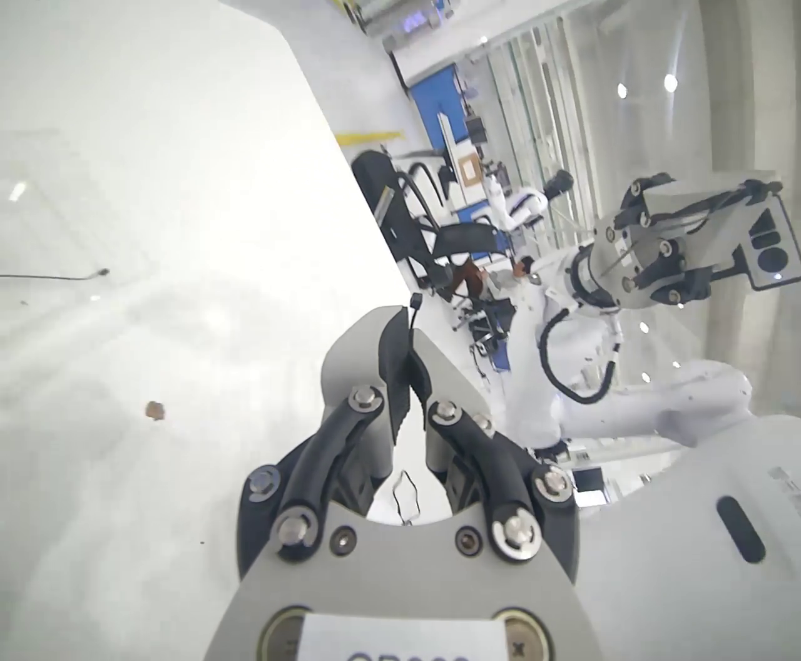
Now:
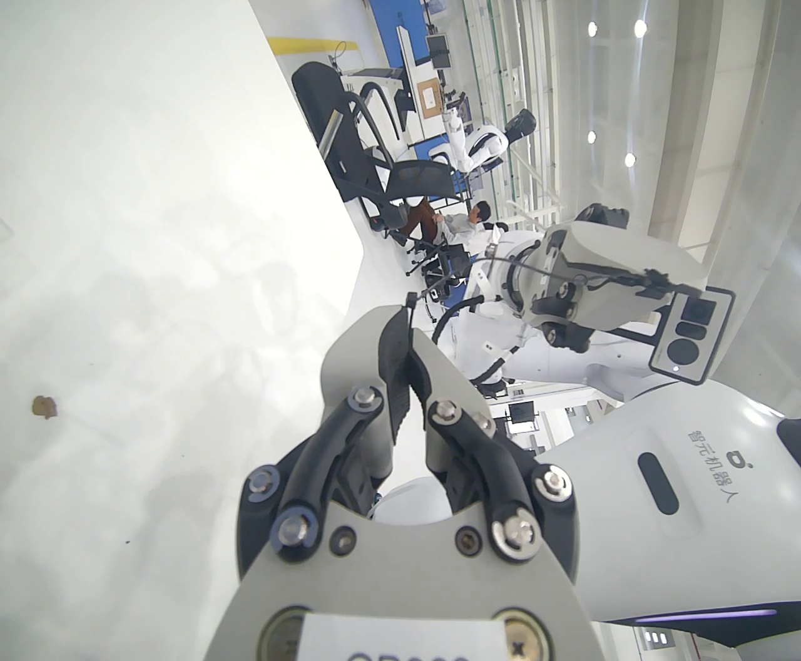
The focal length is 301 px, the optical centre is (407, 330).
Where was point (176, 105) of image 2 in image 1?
[270, 187]
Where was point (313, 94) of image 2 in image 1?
[368, 174]
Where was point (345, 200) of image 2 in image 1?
[397, 260]
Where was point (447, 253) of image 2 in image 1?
[494, 308]
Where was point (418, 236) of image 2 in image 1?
[464, 293]
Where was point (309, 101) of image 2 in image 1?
[365, 180]
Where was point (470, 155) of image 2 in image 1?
[511, 215]
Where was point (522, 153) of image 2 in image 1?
[563, 209]
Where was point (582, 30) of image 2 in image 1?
[613, 94]
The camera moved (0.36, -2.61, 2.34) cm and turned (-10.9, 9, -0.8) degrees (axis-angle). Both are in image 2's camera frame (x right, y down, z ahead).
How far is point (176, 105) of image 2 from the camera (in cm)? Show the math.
Same point in image 1: (270, 187)
Lens distortion: too large to triangulate
Depth ≈ 27.1 cm
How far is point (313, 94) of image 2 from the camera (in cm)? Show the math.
Same point in image 1: (368, 174)
Lens distortion: too large to triangulate
Depth ≈ 93.0 cm
